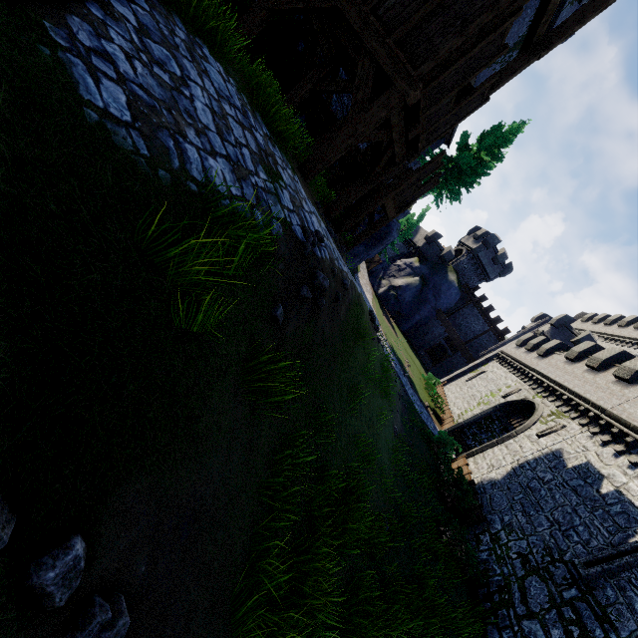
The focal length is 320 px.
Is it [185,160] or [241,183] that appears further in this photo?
[241,183]

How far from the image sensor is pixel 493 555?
490 inches

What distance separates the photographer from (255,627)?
3084 mm

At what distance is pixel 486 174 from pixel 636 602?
3348 cm

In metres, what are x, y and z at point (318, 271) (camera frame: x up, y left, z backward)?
(0.71, 0.01, -4.80)

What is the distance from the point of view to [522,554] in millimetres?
11773

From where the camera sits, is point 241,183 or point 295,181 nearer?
point 241,183

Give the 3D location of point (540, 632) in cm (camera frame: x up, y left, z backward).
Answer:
(-907, -642, -923)

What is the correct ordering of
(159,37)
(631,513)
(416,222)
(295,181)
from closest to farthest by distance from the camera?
(159,37) → (295,181) → (631,513) → (416,222)

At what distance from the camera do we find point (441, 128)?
897 centimetres

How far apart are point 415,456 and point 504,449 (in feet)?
26.7

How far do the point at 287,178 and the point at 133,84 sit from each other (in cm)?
294

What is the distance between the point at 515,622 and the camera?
387 inches

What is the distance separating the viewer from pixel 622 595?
891 cm

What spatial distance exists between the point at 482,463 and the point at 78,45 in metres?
22.1

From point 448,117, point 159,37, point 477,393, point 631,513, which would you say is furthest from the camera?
point 477,393

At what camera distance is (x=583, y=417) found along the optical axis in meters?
17.0

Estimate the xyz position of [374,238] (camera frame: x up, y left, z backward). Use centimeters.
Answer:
(696, -480, -2766)

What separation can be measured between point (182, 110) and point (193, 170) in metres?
0.81

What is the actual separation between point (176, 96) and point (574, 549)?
53.1 ft

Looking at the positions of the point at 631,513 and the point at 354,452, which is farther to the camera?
the point at 631,513

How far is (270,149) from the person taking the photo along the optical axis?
5.07 metres

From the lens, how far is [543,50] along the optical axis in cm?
838
